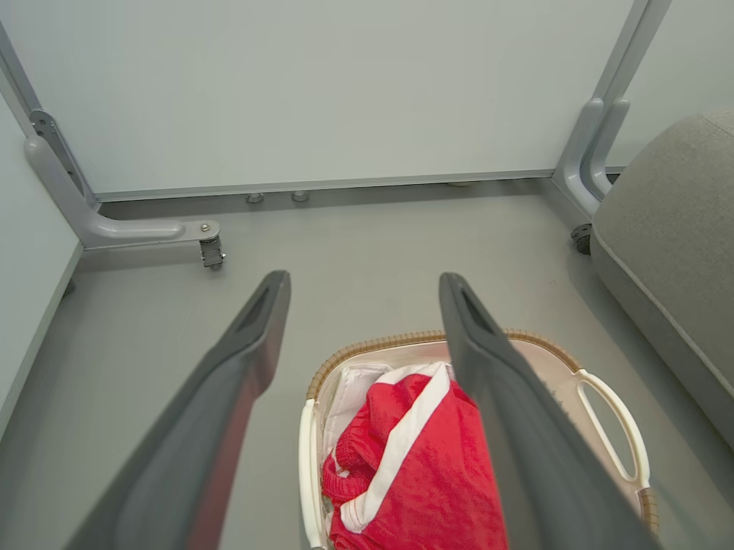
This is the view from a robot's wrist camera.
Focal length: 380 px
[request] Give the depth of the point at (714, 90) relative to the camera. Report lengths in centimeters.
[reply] 75.3 cm
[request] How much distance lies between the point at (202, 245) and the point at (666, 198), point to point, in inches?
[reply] 27.0 in
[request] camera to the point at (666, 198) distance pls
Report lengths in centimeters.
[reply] 49.3 cm
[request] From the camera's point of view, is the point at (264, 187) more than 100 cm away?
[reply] nope
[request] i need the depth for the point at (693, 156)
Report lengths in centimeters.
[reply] 46.6 cm
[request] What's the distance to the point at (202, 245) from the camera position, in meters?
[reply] 0.615 m
